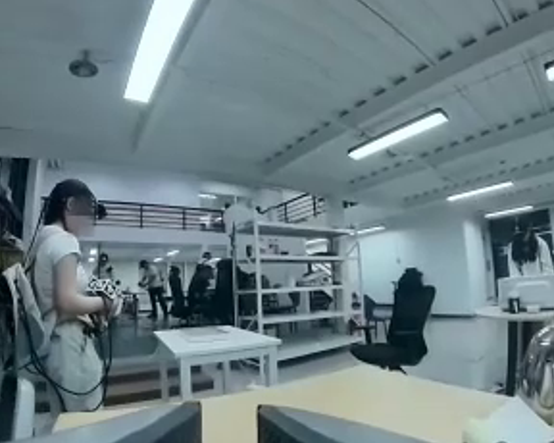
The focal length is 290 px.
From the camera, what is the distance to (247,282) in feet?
12.601

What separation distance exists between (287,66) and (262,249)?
207.1 cm

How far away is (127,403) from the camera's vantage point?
6.299 feet

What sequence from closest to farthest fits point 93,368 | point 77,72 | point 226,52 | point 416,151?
point 93,368 < point 77,72 < point 226,52 < point 416,151

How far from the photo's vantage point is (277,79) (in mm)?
2579

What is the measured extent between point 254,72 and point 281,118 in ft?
2.665

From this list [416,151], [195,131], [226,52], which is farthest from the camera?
[416,151]

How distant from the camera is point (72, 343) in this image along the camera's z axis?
0.914m

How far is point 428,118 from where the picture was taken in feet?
8.630

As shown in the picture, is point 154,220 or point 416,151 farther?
point 154,220

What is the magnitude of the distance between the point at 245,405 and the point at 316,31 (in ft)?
7.824

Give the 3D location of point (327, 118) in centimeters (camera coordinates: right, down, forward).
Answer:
(56.3, -111.9, 316.1)

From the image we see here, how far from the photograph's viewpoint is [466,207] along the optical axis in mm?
5058

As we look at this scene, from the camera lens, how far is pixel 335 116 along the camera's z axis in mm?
3230

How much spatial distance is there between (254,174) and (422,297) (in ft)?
8.974

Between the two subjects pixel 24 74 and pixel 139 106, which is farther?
pixel 139 106

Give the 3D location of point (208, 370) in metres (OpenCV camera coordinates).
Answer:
(-0.772, 1.743, 3.054)

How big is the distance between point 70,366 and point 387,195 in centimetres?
548.9

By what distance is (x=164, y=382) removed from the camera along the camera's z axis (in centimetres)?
180.2

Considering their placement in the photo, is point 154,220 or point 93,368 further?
point 154,220

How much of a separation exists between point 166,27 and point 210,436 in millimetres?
1869

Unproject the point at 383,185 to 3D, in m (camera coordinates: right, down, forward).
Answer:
(1.823, -0.624, 4.967)

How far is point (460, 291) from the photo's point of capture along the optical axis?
16.242 feet
